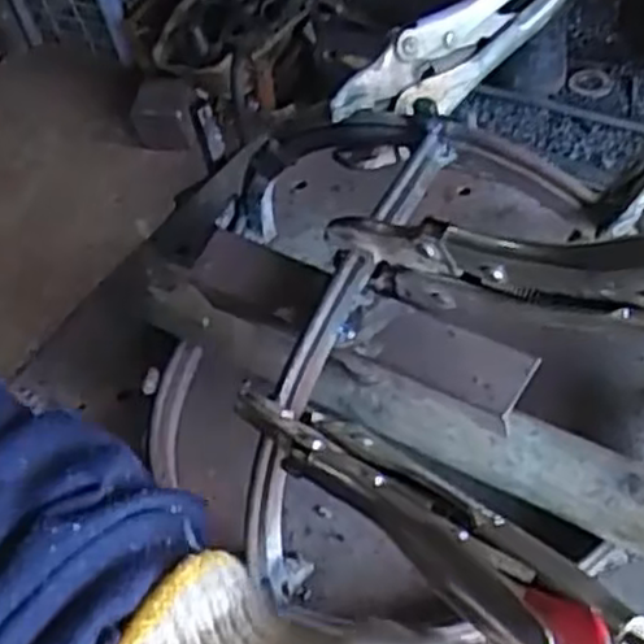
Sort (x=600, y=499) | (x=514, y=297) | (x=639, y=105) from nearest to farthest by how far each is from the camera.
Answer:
(x=514, y=297), (x=600, y=499), (x=639, y=105)

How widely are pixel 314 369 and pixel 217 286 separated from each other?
0.061m

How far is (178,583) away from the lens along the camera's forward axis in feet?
0.775

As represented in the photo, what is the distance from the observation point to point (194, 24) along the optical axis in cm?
185.2

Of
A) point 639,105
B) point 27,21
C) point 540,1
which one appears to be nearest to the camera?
point 540,1

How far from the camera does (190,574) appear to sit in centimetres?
23.9

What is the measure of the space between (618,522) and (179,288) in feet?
0.730

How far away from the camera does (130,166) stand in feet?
6.120

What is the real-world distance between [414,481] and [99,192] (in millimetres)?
1723

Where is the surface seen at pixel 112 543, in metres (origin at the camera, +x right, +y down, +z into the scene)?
(-0.052, 0.054, 0.237)

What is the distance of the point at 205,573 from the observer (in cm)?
24.2

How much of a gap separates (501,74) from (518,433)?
0.962 ft

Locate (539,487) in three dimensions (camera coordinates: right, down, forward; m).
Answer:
(0.085, 0.064, 0.367)

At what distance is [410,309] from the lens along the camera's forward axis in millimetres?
358

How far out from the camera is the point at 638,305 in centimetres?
29.0

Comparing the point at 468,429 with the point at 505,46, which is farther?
the point at 505,46

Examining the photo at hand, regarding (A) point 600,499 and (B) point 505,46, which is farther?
(B) point 505,46

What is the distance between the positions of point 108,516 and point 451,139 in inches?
8.48

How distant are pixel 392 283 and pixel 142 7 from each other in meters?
1.691

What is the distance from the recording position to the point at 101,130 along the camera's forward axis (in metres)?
1.876

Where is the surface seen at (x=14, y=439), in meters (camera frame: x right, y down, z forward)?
(-0.079, 0.030, 0.247)

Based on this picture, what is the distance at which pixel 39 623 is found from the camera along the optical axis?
222mm

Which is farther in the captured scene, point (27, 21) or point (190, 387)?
point (27, 21)
